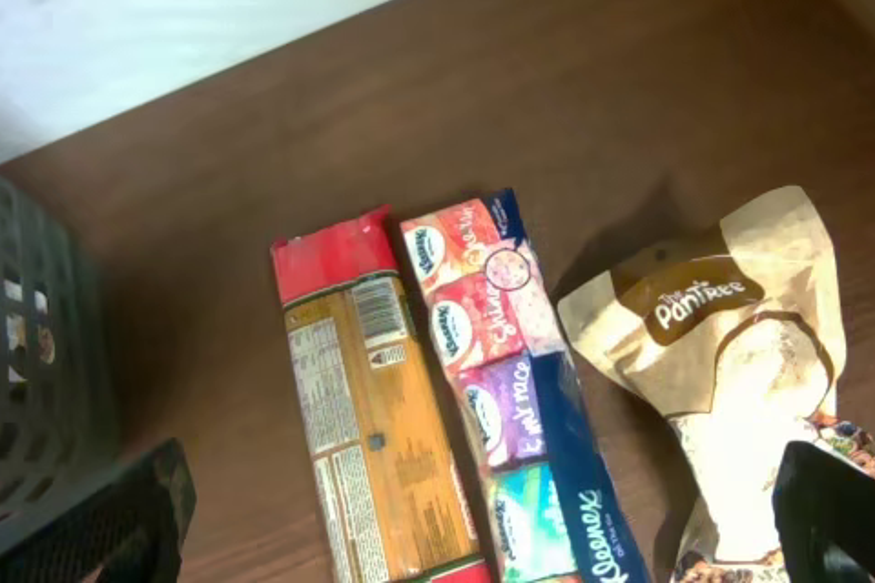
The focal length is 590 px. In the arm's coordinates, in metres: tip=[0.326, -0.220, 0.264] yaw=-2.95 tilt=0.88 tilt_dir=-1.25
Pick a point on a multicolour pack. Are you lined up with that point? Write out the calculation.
Multicolour pack: at (556, 520)
Spot straight below the gripper: (552, 510)
Offset right in the image: about 0.002 m
Offset up in the image: about -0.004 m
Image right, in the arm's axes = (cos(yaw), sin(yaw)) = (cos(-2.95), sin(-2.95)) = (-0.982, -0.190)
Image up, in the arm's axes = (-sin(yaw), cos(yaw)) = (0.190, -0.982)
Move = offset right * image right + offset up * image up = 0.002 * (-0.982, -0.190) + (-0.004) * (0.190, -0.982) = (-0.003, 0.004) m
New position = tip + move = (0.326, -0.220) + (-0.003, 0.004) = (0.323, -0.216) m
Distance to move = sqrt((-0.003)^2 + 0.004^2) = 0.005 m
Lined up (within 0.02 m)? 0.005 < 0.02, so yes
